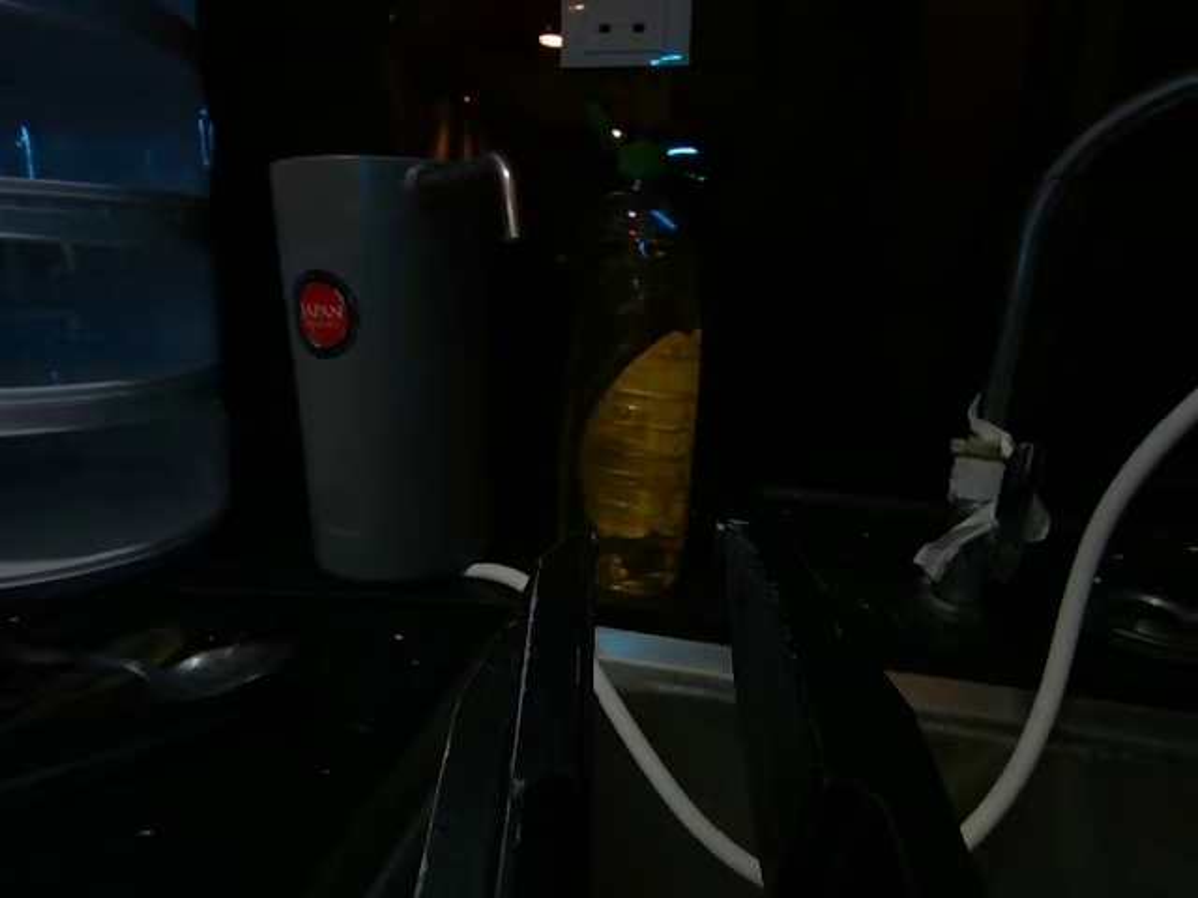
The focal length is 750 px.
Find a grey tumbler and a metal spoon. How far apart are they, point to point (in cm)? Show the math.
Grey tumbler: pixel (388, 242), depth ~ 38.4 cm
Metal spoon: pixel (214, 672), depth ~ 33.5 cm
Difference in the image plane ~ 21.5 cm
Depth difference = 38.4 - 33.5 = 4.9 cm
Straight-line distance = sqrt(difference in the image plane**2 + depth difference**2) = sqrt(21.5**2 + 4.9**2) = 22.1 cm
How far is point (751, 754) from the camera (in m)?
0.082
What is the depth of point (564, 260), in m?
0.481
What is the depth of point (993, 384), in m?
0.402
